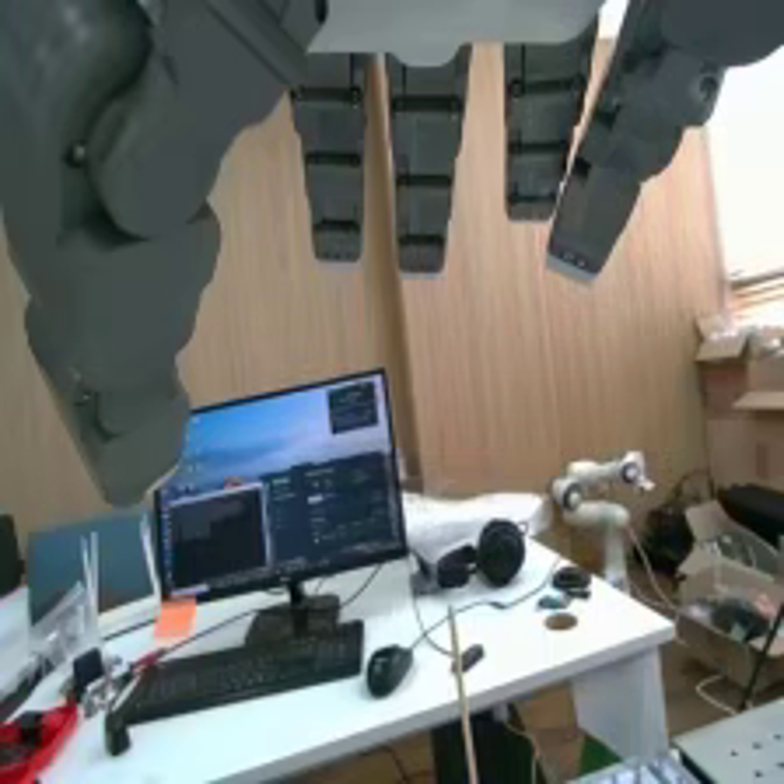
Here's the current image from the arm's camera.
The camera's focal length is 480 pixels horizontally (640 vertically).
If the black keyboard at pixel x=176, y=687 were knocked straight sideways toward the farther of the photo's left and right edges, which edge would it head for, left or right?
Right

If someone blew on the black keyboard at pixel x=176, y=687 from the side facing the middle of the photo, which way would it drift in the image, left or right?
Left

